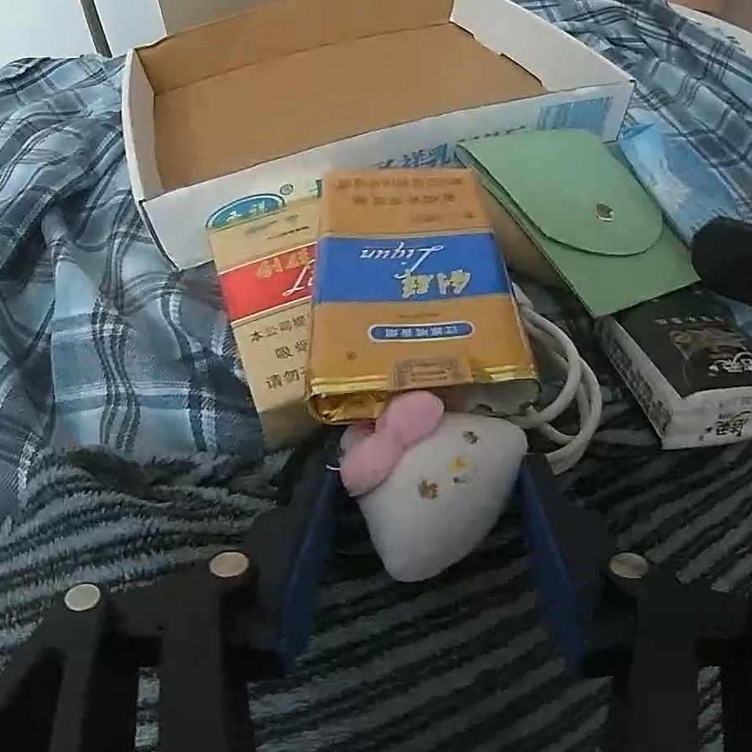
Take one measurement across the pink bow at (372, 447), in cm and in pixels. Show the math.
Real size ≈ 2.7 cm
Opposite edges: (342, 478), (428, 392)
Size in pixels = √((428 − 342)² + (478 − 392)²) = 122 px
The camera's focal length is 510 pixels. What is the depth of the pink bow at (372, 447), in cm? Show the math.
Distance = focal length × real size ÷ size in pixels = 510 × 2.7 ÷ 122 = 11.3 cm
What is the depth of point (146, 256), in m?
0.194
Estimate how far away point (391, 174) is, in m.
0.167
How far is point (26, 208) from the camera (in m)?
0.184
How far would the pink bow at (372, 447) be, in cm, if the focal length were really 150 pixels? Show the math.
Distance = focal length × real size ÷ size in pixels = 150 × 2.7 ÷ 122 = 3.3 cm
